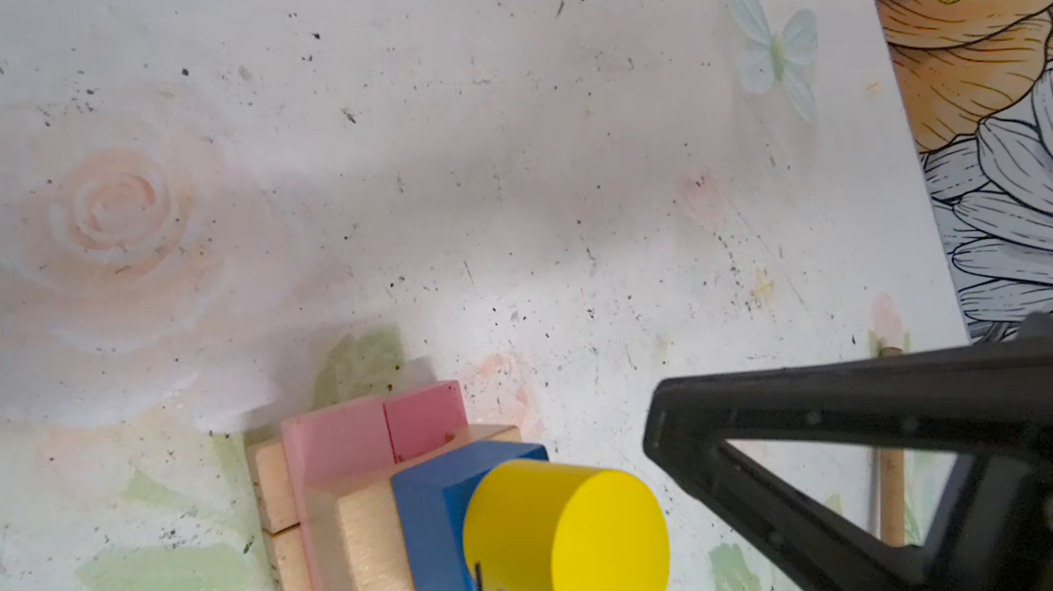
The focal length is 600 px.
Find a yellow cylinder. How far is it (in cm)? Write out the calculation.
Location: (564, 533)
Opposite edges: (474, 493), (666, 588)
Size in the image = sqrt((666 - 474)**2 + (588 - 493)**2) = 214 px
True size ~ 4.1 cm
Depth = focal length * true size / size in the image = 600 * 4.1 / 214 = 11.5 cm
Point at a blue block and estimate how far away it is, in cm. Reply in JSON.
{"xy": [435, 488], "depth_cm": 13.3}
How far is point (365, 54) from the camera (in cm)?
23.7
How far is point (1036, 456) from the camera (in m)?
0.095
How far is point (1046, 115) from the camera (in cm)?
48.5
